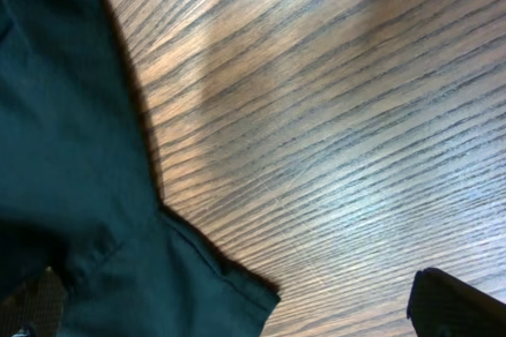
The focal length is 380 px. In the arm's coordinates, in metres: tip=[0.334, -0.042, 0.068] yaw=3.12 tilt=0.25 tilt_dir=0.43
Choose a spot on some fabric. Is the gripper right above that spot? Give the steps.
Fabric: pixel (12, 187)
Spot straight below the gripper: (277, 143)
Offset right in the picture ≈ -0.134 m
Offset up in the picture ≈ -0.038 m
Picture right, in the arm's axes = (cos(yaw), sin(yaw)) = (cos(3.12), sin(3.12)) = (-1.000, 0.022)
Picture up, in the arm's axes = (-sin(yaw), cos(yaw)) = (-0.022, -1.000)
Move = offset right × picture right + offset up × picture up = -0.134 × (-1.000, 0.022) + (-0.038) × (-0.022, -1.000) = (0.135, 0.035) m
Target = tip + move = (0.334, -0.042) + (0.135, 0.035) = (0.469, -0.007) m
Length of the move = √(0.135² + 0.035²) = 0.139 m
Lined up (within 0.02 m)? 0.139 ≥ 0.02, so no
